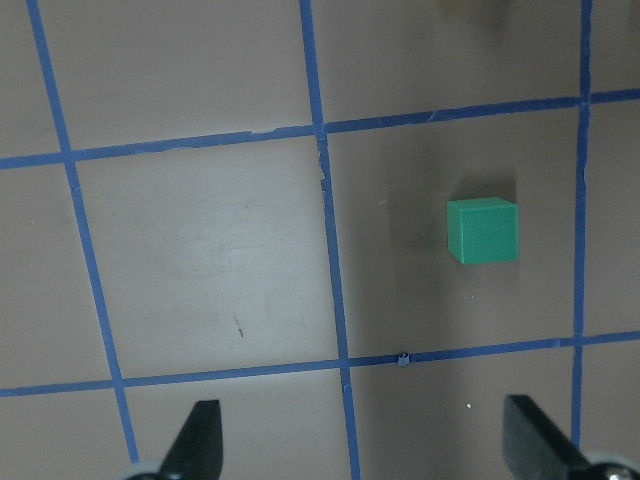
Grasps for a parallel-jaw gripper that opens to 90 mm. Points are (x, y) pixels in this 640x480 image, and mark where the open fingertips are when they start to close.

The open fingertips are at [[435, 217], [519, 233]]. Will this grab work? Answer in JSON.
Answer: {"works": true}

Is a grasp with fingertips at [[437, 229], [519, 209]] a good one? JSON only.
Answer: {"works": true}

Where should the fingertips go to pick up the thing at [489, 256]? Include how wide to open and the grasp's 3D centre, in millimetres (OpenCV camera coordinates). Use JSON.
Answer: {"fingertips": [[444, 257], [511, 196]], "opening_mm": 81, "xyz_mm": [143, -13, 428]}

